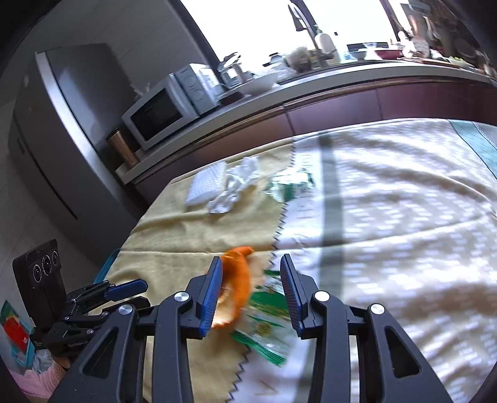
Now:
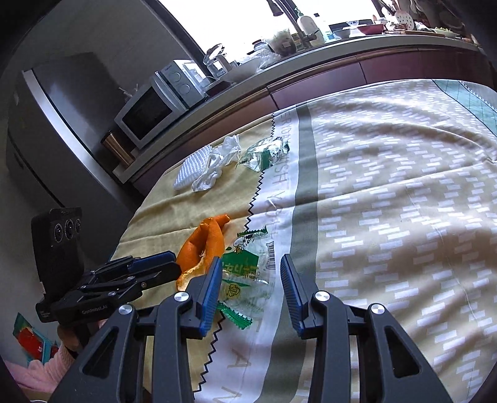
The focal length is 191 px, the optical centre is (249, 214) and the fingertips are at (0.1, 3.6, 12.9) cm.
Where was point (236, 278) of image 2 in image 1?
[267, 317]
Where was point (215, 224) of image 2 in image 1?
[243, 259]
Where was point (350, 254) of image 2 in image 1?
[372, 301]
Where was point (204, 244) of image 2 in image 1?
[227, 276]
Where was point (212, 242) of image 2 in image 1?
[242, 279]
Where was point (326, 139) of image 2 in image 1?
[349, 177]
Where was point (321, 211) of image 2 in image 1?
[346, 257]
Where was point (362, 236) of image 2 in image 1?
[382, 284]
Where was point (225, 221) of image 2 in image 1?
[248, 253]
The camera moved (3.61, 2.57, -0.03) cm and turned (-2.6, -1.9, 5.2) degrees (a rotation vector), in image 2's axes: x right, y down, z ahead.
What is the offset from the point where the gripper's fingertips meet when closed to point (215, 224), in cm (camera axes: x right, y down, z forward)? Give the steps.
Same point in image 1: (243, 259)
Lens distortion: small
Corrected for the turn = (243, 259) rotated by (2.6, 1.9, -5.2) degrees = (253, 250)
Shift in x = 253 − 215 = 38 px
Pixels from centre = 253 − 249 = 4 px
Depth = (focal length × move right − pixels from centre × move ahead) ÷ shift = (191 × 3.61 − 4 × (-0.03)) ÷ 38 = (689.51 − (-0.12)) ÷ 38 = 689.63 ÷ 38 = 18.1 cm
Right of the camera = (x − centre x) × depth ÷ focal length = (215 − 249) × 18.1 ÷ 191 = -3.2 cm
Down from the camera = (y − centre y) × depth ÷ focal length = (224 − 214) × 18.1 ÷ 191 = 0.9 cm
From the fingertips = (right, down, depth) − fingertips = (-3.2, 0.9, 18.1) − (0.1, 3.6, 12.9) = (-3.3, -2.7, 5.2) cm
Between the fingers? no
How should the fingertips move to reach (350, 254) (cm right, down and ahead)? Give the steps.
Same point in image 1: (372, 301)
Lens distortion: too large to triangulate
Depth ≈ 11.7 cm
Right of the camera ≈ 7.0 cm
Down from the camera ≈ 2.8 cm
From the fingertips = (right, down, depth) − fingertips = (7.0, 2.8, 11.7) − (0.1, 3.6, 12.9) = (6.9, -0.8, -1.2) cm
Between the fingers? no
